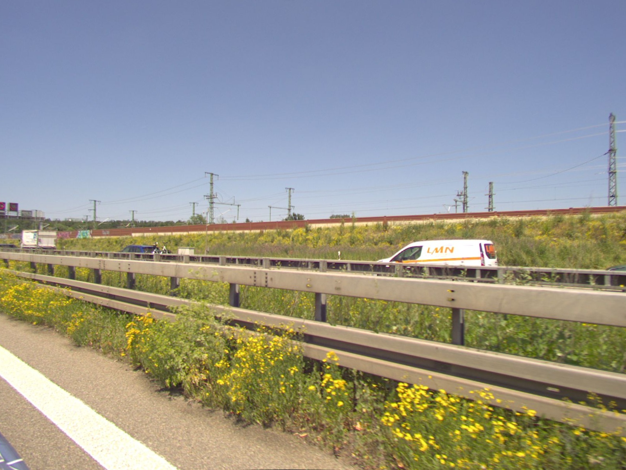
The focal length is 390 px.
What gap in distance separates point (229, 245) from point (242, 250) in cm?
668

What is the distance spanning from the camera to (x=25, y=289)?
8.17 meters

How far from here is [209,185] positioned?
75073 millimetres

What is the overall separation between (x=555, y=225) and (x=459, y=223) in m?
7.16

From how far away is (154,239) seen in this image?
6365cm

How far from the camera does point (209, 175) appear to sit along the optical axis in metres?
74.6

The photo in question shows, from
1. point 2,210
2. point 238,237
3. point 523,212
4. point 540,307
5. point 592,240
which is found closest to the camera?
point 540,307

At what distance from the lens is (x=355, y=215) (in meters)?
39.6

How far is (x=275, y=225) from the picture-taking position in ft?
159

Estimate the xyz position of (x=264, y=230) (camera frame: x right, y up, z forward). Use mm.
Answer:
(-6257, 571, 49499)

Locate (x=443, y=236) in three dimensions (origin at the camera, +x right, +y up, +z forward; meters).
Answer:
(10.20, -0.10, 31.27)

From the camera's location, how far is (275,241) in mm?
43388

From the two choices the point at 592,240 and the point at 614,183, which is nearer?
the point at 592,240

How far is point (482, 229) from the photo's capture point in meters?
29.8

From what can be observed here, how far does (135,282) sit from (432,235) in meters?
27.0

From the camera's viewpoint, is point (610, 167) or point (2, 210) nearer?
point (610, 167)

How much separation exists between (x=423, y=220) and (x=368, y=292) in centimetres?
2446

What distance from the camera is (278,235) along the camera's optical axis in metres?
45.2

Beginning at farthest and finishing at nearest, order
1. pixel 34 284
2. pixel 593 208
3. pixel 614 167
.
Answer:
1. pixel 614 167
2. pixel 593 208
3. pixel 34 284

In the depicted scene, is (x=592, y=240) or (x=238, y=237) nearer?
(x=592, y=240)

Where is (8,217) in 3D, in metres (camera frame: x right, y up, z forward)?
(-55.51, 3.02, 68.12)

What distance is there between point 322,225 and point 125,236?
49694mm

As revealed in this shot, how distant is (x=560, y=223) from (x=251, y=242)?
1192 inches
